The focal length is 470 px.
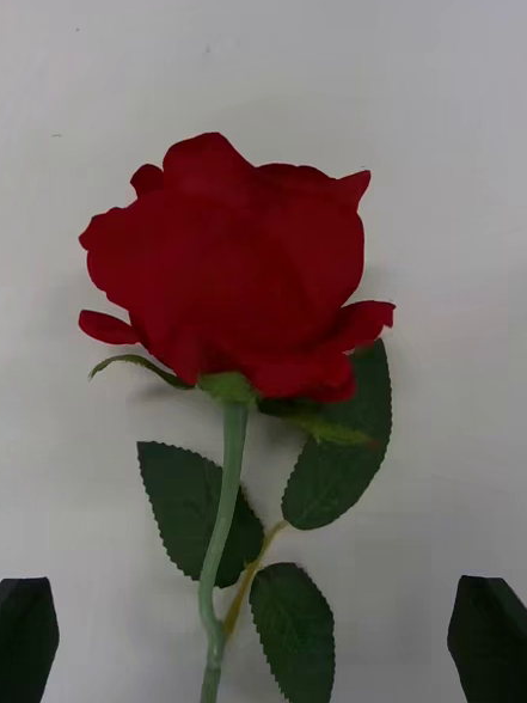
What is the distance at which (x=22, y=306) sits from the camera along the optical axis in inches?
6.55

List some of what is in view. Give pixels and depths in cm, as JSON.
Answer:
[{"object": "bloom", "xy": [231, 269], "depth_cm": 11.4}]

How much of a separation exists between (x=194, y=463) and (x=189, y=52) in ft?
0.514

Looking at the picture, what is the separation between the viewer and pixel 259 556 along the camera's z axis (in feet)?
0.561

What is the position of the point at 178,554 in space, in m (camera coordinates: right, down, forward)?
(-0.030, 0.073, 0.166)

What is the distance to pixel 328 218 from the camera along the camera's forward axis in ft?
0.386

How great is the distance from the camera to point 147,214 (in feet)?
0.384

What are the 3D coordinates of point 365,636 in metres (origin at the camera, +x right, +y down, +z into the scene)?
(0.038, 0.108, 0.174)

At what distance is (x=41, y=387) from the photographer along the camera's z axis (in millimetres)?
165

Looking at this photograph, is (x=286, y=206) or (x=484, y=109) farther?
(x=484, y=109)

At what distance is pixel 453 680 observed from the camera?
178 mm

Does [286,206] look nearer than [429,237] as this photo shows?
Yes

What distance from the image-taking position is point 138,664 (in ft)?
0.536

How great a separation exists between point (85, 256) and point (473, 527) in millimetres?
181

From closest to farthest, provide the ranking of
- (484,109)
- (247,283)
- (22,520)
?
(247,283)
(22,520)
(484,109)

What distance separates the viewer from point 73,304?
0.554 ft

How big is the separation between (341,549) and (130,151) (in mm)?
169

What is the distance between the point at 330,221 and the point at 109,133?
0.105m
